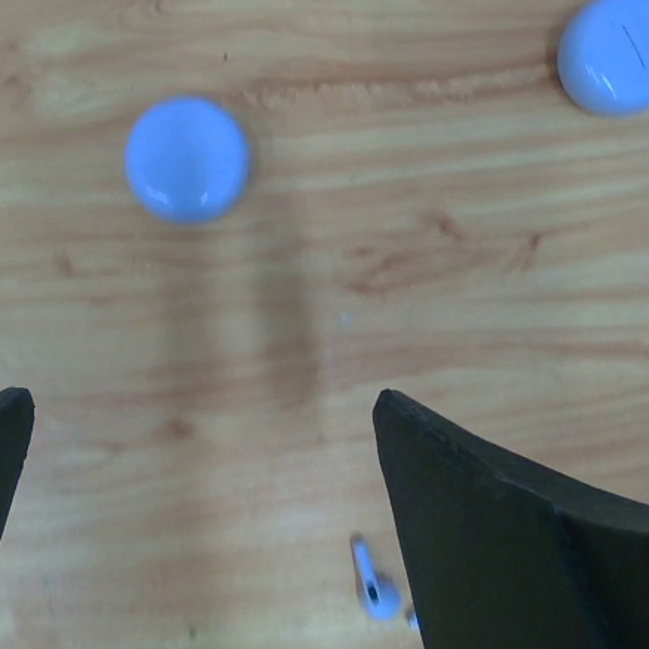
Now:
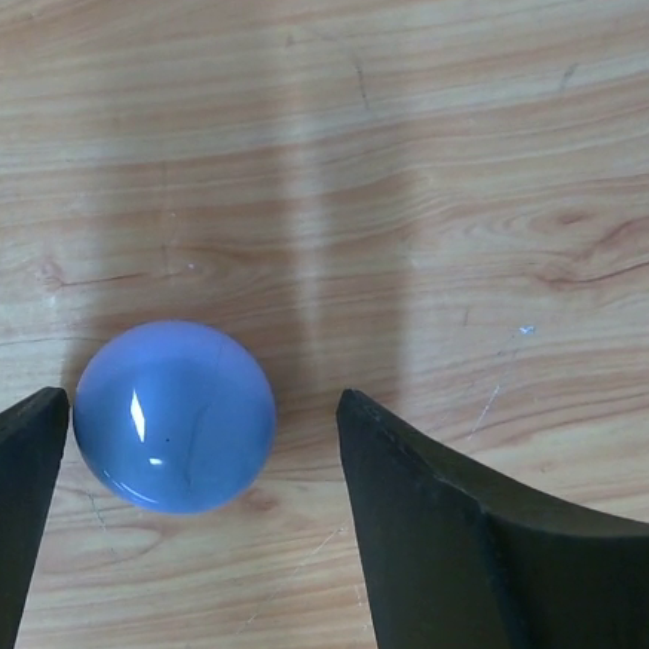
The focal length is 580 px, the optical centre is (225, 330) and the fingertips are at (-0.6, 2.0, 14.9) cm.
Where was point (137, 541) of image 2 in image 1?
[95, 457]
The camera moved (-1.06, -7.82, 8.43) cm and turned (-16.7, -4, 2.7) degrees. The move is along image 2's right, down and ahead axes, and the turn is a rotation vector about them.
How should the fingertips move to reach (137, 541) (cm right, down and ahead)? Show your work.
Same point in image 1: (95, 457)
Lens distortion: small
Corrected for the turn = (95, 457) rotated by (16.7, 4, -2.7) degrees = (141, 290)
Disparity in y = 290 − 541 = -251 px
Pixels from centre = 290 − 330 = -40 px
Depth = (focal length × move down − pixels from centre × move ahead) / disparity = (580 × (-7.82) − (-40) × 8.43) / (-251) = (-4535.6 − (-337.2)) / (-251) = -4198.4 / (-251) = 16.7 cm
Right of the camera = (x − centre x) × depth / focal length = (137 − 225) × 16.7 / 580 = -2.5 cm
Down from the camera = (y − centre y) × depth / focal length = (541 − 330) × 16.7 / 580 = 6.1 cm
Offset = (right, down, depth) − fingertips = (-2.5, 6.1, 16.7) − (-0.6, 2.0, 14.9) = (-1.9, 4.1, 1.8) cm
Between the fingers? no
